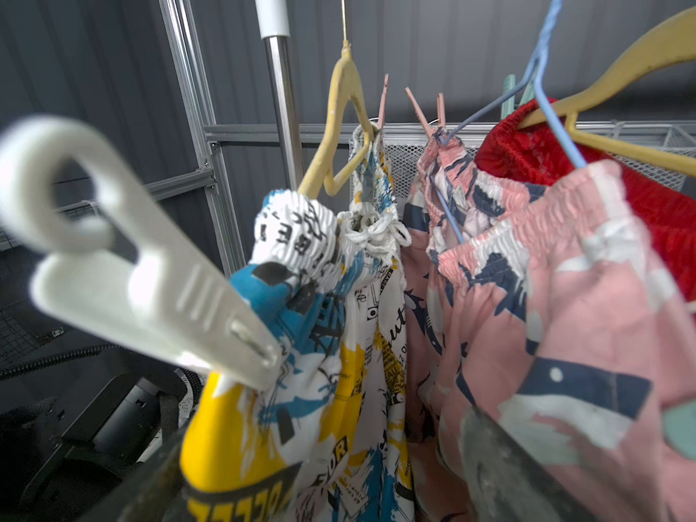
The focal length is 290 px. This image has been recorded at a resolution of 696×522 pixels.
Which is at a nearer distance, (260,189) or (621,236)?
(621,236)

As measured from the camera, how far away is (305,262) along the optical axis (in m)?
0.09

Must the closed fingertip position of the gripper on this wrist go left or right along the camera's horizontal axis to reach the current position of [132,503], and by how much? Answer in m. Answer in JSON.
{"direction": "left", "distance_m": 0.039}

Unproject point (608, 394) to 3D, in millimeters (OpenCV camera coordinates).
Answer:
(96, 46, 110)

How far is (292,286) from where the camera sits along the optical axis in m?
0.08

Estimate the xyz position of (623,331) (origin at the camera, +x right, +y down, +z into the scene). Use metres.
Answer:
(0.102, 0.024, 0.110)

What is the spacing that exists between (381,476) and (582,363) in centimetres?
9.8

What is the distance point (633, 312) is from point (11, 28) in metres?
0.73

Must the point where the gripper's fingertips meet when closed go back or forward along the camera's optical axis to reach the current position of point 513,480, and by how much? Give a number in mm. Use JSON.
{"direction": "back", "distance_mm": 30}

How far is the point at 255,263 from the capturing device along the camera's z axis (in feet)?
0.26

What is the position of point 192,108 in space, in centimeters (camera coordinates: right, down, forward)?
(-35.3, -32.3, 65.4)

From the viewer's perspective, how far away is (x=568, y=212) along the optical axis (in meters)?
0.14

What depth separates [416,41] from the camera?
45.6cm

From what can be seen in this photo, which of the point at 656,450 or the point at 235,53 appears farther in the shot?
the point at 235,53

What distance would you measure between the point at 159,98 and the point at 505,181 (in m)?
0.69

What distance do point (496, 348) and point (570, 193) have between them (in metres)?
0.10

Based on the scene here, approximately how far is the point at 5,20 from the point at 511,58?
2.346 feet

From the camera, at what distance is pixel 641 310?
0.350 ft

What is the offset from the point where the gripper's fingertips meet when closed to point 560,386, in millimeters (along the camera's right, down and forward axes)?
(88, -1, 26)

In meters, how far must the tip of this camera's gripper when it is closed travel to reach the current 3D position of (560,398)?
0.09

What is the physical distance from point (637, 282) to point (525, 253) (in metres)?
0.07

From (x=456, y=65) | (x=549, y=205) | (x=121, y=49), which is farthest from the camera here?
(x=121, y=49)

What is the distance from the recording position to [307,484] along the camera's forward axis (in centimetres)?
8.6

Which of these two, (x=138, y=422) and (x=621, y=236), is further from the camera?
(x=138, y=422)

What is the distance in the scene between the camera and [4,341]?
0.42m

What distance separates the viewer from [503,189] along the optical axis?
222 millimetres

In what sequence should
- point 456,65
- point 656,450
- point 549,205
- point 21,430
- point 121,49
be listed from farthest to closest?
point 121,49 > point 456,65 > point 21,430 > point 549,205 > point 656,450
